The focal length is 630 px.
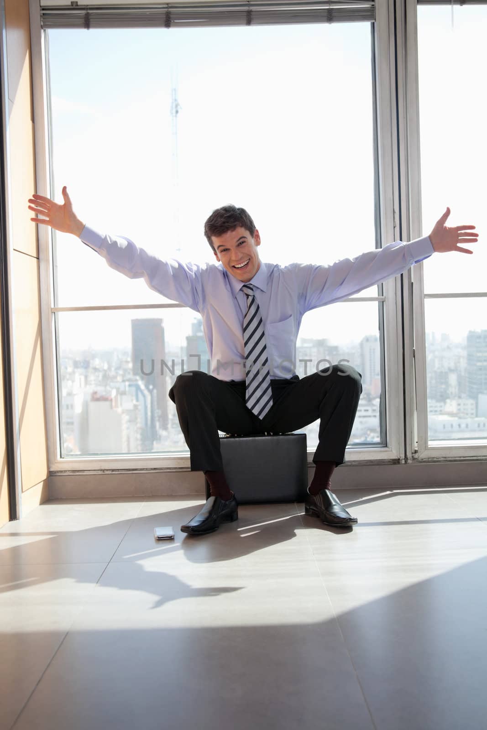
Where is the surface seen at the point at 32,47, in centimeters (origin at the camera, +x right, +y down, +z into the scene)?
(-100, -150, 298)

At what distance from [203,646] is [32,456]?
1688mm

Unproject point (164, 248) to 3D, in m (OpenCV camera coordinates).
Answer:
(-0.39, -0.57, 3.08)

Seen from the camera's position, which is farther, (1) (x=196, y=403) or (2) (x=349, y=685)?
(1) (x=196, y=403)

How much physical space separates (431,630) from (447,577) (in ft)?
1.22

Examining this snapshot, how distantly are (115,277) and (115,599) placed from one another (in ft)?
5.80

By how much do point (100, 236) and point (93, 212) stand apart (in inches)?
22.9

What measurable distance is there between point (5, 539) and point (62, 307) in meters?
1.17

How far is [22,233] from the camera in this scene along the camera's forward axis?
2.79 metres

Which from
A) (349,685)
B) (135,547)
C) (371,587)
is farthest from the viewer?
(135,547)

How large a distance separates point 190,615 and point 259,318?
4.66 ft

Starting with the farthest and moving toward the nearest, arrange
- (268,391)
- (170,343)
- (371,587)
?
(170,343) > (268,391) > (371,587)

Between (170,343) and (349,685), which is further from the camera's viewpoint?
(170,343)

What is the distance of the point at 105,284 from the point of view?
3070 millimetres

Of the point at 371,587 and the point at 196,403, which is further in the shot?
the point at 196,403

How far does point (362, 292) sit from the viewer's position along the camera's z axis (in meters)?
3.11

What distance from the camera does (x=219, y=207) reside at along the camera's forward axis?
285cm

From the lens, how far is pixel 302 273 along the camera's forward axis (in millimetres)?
2781

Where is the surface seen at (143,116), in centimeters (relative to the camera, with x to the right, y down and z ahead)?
(-49, -121, 307)

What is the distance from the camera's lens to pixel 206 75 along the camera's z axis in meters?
3.08

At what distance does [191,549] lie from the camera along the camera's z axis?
2.12 meters

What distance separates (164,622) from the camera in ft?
4.97

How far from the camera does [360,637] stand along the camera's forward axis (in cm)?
139
